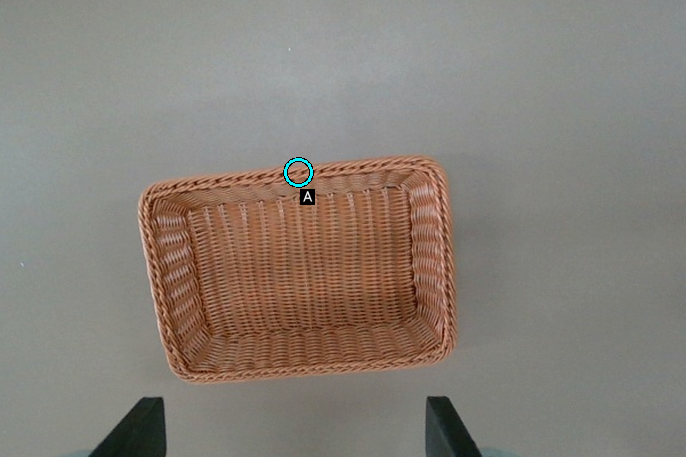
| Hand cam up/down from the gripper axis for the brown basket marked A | Up |
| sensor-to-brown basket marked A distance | 47.9cm |
